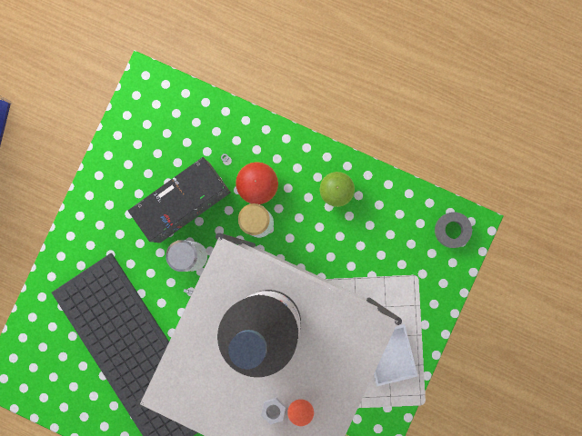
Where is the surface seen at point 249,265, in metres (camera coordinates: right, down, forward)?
(-0.049, 0.056, 0.953)

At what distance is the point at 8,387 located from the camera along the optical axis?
1475 mm

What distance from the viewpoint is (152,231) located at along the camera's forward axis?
138.2 cm

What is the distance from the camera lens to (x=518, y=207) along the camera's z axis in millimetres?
2201

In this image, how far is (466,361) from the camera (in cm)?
218.3

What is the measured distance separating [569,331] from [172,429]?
1.21 metres

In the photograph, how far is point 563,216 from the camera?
219.6 cm

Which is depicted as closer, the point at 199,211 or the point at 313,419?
the point at 313,419

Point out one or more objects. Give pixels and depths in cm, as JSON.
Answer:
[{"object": "keyboard", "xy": [119, 338], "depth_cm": 145.6}, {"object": "can", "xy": [185, 255], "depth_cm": 134.3}]

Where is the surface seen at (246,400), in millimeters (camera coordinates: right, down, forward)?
(-52, 213, 944)

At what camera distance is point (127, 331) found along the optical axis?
1.46m

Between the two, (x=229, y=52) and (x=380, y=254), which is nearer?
(x=380, y=254)

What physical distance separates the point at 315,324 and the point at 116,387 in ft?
2.10

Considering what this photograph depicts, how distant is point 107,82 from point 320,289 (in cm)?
148.9

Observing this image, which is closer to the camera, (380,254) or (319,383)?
(319,383)

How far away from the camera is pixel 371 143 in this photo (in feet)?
7.29

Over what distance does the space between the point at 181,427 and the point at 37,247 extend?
3.225 ft

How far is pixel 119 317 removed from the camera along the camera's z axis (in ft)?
4.79
